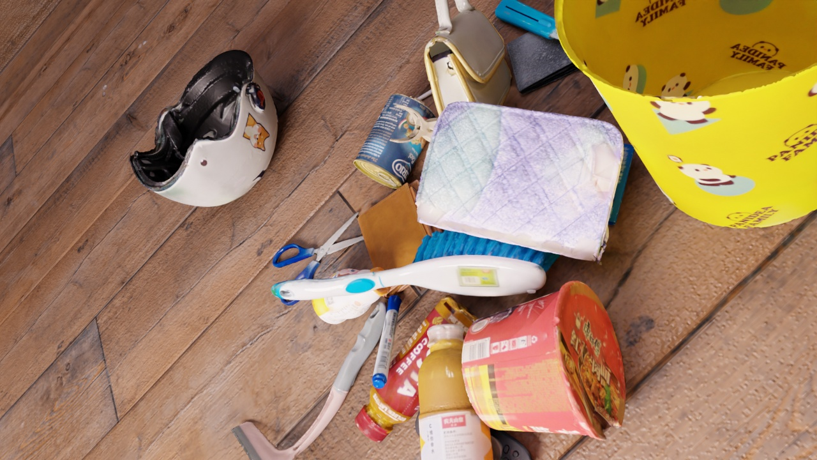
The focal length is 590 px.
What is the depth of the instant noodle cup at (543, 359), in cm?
54.5
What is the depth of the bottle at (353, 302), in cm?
73.4
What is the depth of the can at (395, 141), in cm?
80.6
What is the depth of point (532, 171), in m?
0.561
